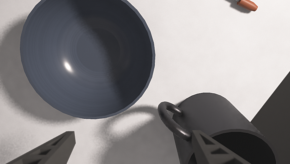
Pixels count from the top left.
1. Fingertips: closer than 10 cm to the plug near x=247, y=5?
No.
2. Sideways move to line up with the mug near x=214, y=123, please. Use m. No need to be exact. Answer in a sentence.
Lining my fingers up with the mug near x=214, y=123 takes a sideways move of 0.07 m to the right.
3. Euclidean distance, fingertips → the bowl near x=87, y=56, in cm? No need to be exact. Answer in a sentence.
From the end effector fingertips to the bowl near x=87, y=56 it is 18 cm.
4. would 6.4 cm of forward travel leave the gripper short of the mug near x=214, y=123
Yes.
